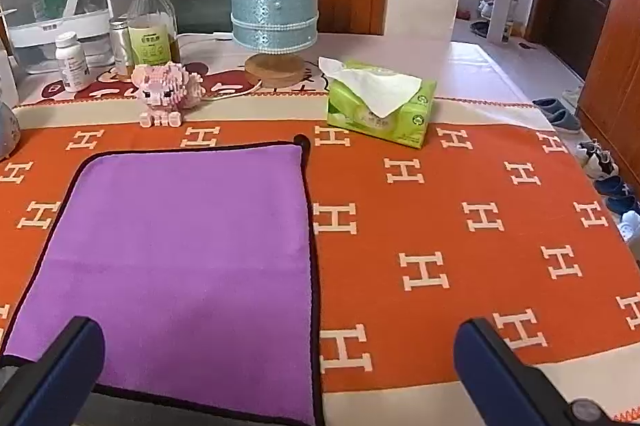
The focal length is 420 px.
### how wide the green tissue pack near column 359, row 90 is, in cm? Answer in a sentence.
In reality, the green tissue pack near column 359, row 90 is 13.2 cm wide.

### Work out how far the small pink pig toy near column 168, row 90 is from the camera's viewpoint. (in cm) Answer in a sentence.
Measured from the camera, the small pink pig toy near column 168, row 90 is 53.9 cm away.

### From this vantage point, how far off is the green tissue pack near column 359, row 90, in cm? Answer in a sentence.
From the viewpoint of this photo, the green tissue pack near column 359, row 90 is 49.8 cm away.

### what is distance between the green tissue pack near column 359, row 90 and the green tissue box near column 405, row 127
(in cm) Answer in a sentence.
Going straight from the green tissue pack near column 359, row 90 to the green tissue box near column 405, row 127 covers 7.5 cm.

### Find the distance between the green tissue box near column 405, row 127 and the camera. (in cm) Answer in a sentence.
From the lens, the green tissue box near column 405, row 127 is about 50.7 cm away.

